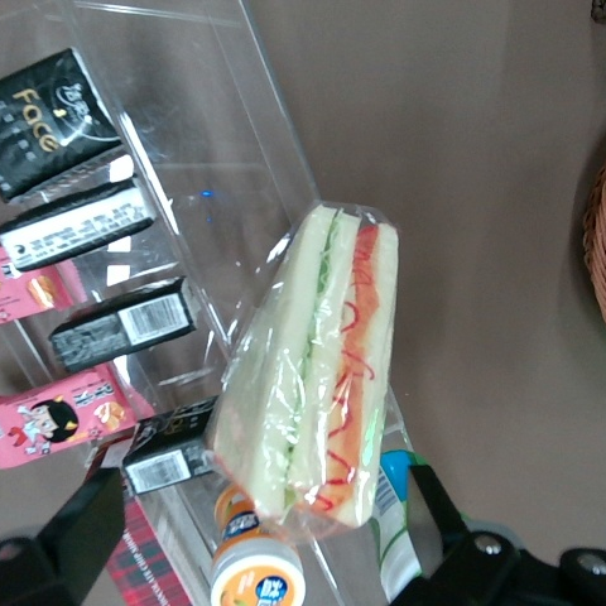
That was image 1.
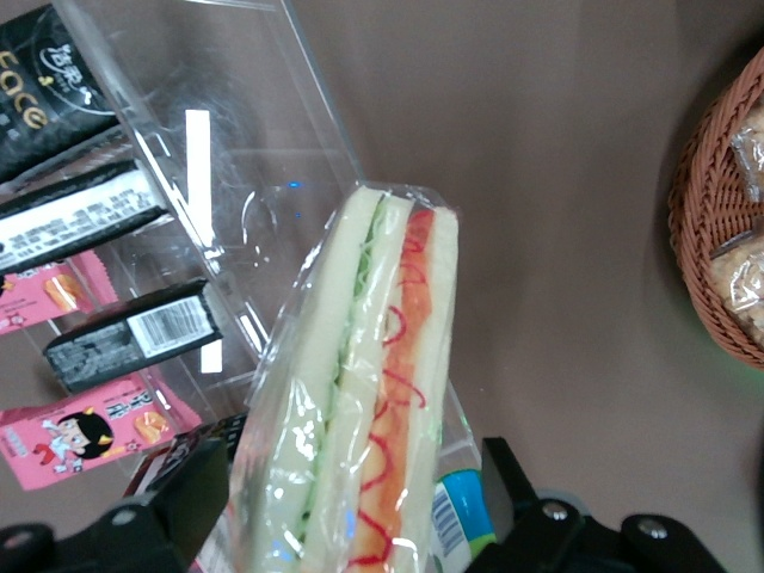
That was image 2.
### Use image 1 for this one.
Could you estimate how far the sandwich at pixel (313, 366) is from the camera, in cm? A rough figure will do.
19 centimeters

